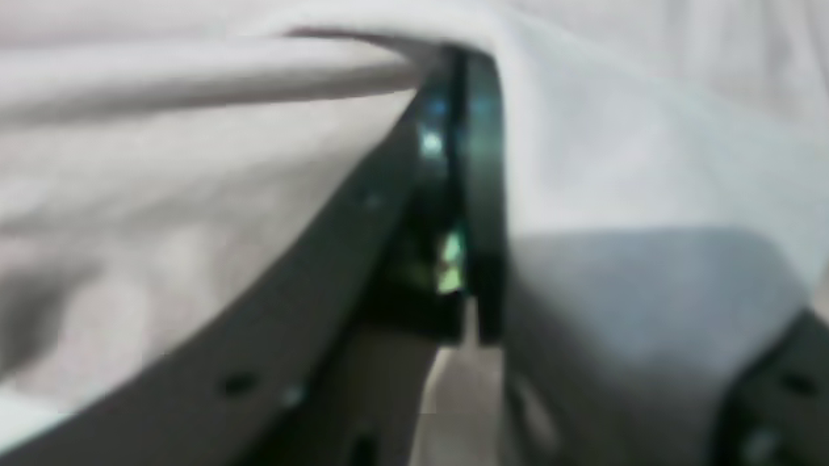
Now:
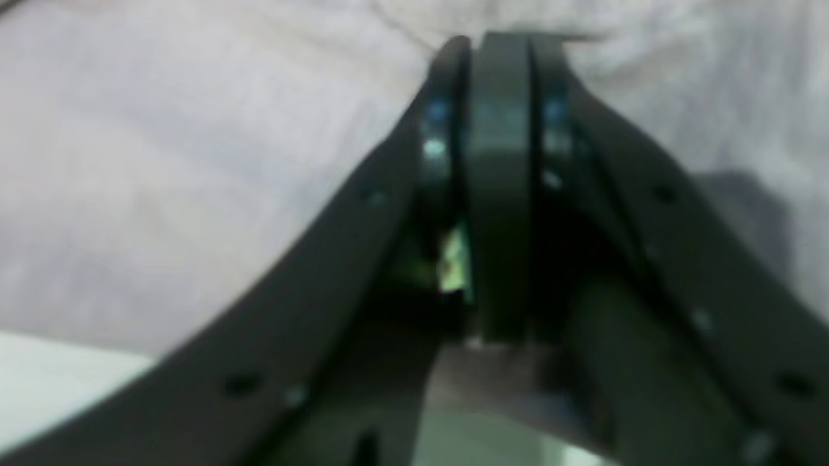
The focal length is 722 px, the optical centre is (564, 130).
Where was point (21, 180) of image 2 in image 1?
hidden
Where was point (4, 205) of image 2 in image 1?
hidden
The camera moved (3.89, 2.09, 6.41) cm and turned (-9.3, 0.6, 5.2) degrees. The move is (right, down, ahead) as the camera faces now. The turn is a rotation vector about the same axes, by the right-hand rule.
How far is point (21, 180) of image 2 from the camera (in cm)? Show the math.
Same point in image 1: hidden, so can't triangulate
Depth ≈ 12.4 cm
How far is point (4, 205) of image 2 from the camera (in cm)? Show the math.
Same point in image 1: hidden, so can't triangulate
Depth ≈ 12.4 cm
